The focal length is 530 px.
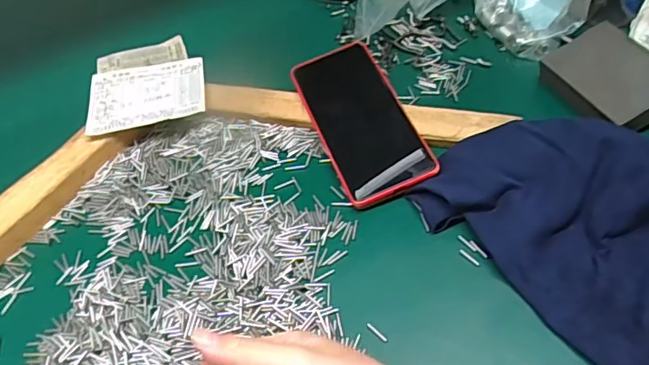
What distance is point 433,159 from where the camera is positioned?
0.423 meters

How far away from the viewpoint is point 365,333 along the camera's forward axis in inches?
14.17

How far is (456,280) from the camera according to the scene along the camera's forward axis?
37.5cm

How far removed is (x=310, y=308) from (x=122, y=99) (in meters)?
0.280

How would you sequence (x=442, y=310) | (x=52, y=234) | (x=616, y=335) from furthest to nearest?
(x=52, y=234) > (x=442, y=310) > (x=616, y=335)

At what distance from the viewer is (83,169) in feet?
1.533

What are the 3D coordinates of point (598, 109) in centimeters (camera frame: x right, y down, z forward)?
(22.4, -6.0, 43.2)

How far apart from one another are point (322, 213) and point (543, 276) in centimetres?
17.0

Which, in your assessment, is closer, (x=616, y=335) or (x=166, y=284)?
(x=616, y=335)

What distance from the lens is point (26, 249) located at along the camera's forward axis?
438 millimetres

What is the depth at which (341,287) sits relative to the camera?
1.258 ft

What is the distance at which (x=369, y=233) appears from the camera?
41.1cm

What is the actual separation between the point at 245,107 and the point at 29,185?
0.653ft

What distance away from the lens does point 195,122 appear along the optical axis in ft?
1.655

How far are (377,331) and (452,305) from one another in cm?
5.5

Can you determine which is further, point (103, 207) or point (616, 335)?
point (103, 207)

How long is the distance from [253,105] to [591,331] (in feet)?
1.089

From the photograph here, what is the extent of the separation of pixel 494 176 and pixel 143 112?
316 mm

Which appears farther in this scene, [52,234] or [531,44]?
[531,44]

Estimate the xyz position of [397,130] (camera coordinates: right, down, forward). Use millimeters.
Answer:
(61, -43, 439)

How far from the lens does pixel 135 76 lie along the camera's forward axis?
20.56 inches

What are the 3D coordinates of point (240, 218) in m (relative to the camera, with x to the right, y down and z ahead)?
(-0.068, 0.029, 0.426)

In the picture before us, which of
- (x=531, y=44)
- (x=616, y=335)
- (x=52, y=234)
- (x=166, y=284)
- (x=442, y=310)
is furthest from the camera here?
(x=531, y=44)
